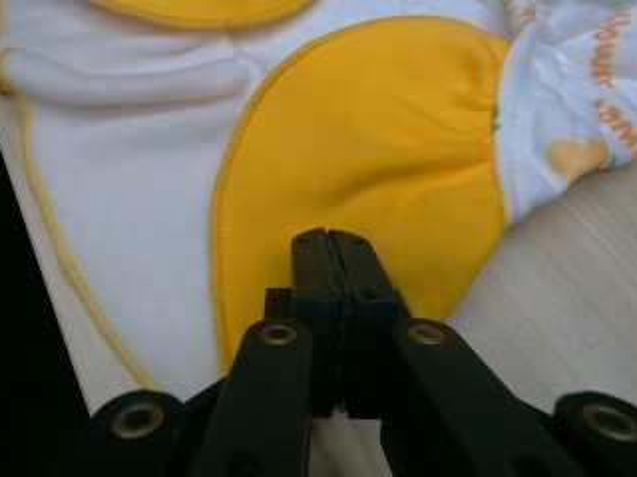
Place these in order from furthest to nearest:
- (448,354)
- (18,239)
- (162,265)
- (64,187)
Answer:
(18,239), (64,187), (162,265), (448,354)

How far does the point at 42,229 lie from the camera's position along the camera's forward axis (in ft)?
0.344

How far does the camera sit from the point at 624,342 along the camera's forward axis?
5.05 inches

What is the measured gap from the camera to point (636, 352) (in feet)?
0.418

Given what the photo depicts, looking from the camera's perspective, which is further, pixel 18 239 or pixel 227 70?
pixel 18 239

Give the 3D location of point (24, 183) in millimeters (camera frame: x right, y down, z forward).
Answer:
(-87, -16, 122)

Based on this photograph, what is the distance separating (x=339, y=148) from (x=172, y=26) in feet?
0.284

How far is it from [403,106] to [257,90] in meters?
0.040

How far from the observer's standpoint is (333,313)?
73mm

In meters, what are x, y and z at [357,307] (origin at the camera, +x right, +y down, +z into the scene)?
(0.006, 0.011, 0.071)

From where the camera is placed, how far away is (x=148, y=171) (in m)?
0.114

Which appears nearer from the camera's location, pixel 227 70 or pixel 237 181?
pixel 237 181

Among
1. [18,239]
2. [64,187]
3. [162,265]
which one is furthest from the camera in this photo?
[18,239]

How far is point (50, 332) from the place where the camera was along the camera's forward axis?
0.666 feet

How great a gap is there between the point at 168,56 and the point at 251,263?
0.092 metres

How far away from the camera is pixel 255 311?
0.095 metres

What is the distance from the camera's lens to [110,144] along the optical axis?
0.116 m

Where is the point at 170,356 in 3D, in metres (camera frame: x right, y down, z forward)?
(-0.033, 0.026, 0.094)

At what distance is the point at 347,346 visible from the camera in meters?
0.076

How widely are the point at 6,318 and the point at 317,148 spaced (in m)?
0.191

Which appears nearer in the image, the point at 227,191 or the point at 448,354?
the point at 448,354

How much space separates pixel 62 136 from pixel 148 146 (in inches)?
0.95

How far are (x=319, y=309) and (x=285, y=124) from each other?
5.8 cm
